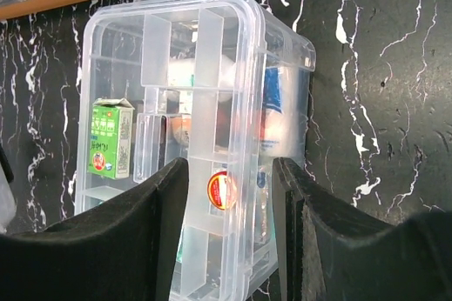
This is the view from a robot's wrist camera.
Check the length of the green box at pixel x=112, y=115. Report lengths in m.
0.062 m.
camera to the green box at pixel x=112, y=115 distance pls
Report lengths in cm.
26.6 cm.
